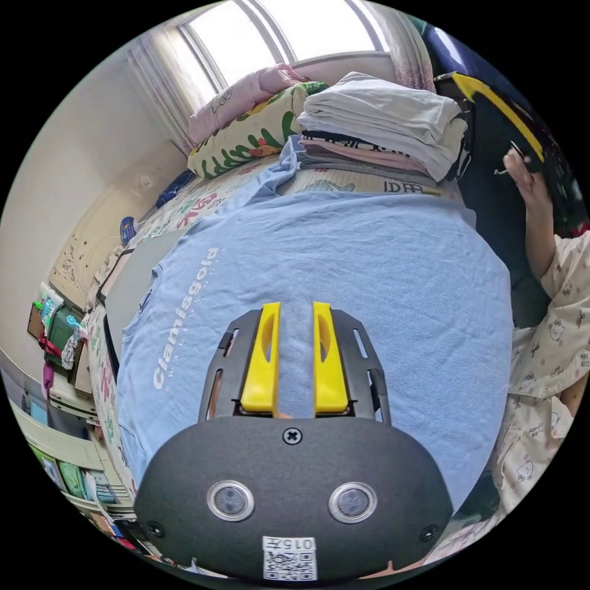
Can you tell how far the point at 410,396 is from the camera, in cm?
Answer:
12.2 centimeters
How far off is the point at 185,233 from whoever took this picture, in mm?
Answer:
411 millimeters
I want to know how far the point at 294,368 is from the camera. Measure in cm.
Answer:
16.9 centimeters
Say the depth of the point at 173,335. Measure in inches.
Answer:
9.8 inches
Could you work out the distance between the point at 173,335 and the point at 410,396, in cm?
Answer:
34.0 centimeters
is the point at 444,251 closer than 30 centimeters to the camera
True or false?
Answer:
true
